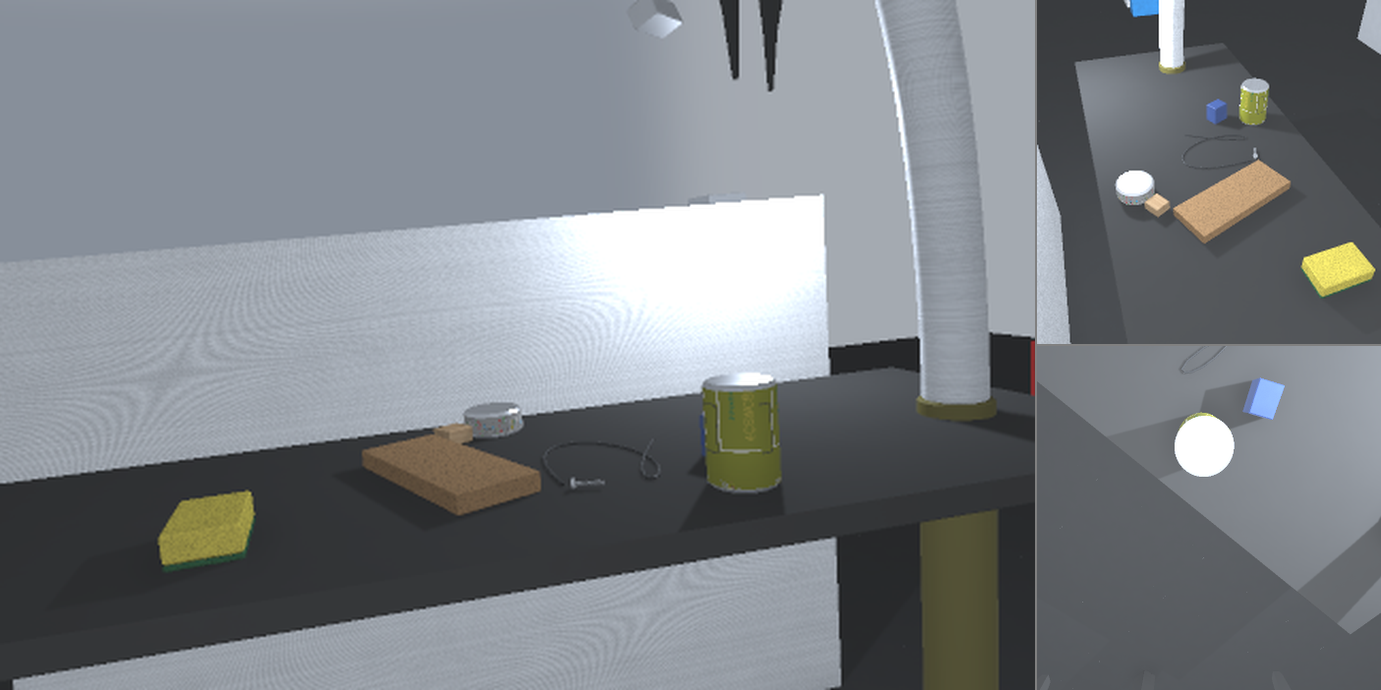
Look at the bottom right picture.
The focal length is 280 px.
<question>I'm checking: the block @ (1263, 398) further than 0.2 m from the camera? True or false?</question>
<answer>True.</answer>
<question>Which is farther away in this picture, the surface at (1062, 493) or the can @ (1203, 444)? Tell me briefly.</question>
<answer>The farther one is the surface at (1062, 493).</answer>
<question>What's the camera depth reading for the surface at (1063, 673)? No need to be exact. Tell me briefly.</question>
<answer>The depth is 1.6 m.</answer>
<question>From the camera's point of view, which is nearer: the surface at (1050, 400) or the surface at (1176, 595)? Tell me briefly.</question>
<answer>It's the surface at (1050, 400).</answer>
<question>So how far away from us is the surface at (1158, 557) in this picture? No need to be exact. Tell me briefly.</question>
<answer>It's roughly 1.3 m from the lens.</answer>
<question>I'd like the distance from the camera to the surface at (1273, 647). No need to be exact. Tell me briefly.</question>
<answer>I'd say 1.6 m.</answer>
